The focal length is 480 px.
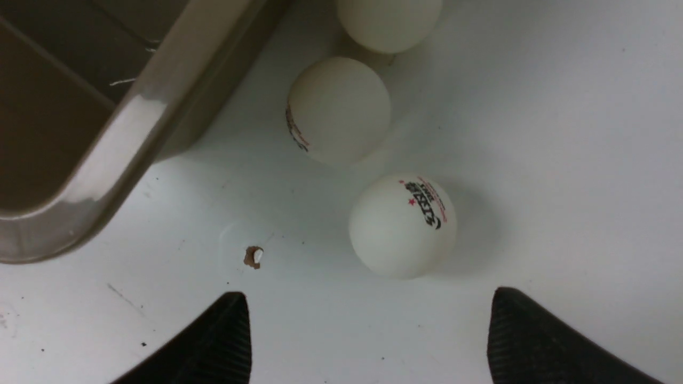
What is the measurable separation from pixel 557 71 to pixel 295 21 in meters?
0.108

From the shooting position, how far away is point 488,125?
194 mm

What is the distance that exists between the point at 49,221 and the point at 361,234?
0.304 feet

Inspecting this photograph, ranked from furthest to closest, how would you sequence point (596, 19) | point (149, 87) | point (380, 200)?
1. point (596, 19)
2. point (380, 200)
3. point (149, 87)

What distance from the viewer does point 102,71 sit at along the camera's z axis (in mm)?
214

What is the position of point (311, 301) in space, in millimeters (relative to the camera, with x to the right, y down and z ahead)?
(-17, 42, 204)

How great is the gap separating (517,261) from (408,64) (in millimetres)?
91

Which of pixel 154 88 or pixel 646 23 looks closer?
pixel 154 88

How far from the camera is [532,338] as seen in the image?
3.65 inches

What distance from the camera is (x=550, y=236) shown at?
190mm

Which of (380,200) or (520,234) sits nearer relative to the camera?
(380,200)

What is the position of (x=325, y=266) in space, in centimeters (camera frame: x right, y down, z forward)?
(-1.1, 2.8, 20.3)

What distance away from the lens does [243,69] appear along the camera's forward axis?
8.01 inches

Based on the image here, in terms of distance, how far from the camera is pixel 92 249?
21.8cm

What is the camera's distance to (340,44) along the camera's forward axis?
0.664ft

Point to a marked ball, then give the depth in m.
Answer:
[402, 224], 0.160 m

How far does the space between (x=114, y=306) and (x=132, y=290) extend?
1.1cm

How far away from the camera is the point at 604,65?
188mm
